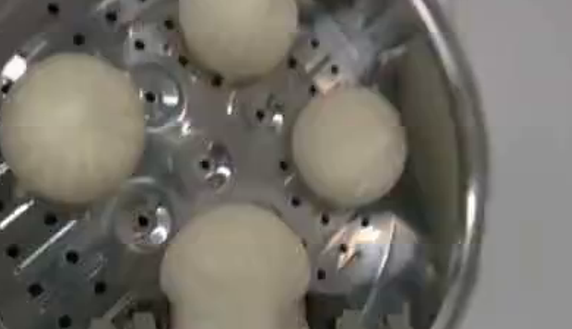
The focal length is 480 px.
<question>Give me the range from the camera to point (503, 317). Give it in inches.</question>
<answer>21.7 in</answer>
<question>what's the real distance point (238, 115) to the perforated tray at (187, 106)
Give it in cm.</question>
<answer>3.3 cm</answer>
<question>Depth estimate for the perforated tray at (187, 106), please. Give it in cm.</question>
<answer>28.8 cm</answer>
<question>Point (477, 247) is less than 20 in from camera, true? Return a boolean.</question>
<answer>true</answer>
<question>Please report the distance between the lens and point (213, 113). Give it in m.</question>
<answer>0.295 m</answer>
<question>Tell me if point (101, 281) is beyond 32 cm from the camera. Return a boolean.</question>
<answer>false</answer>
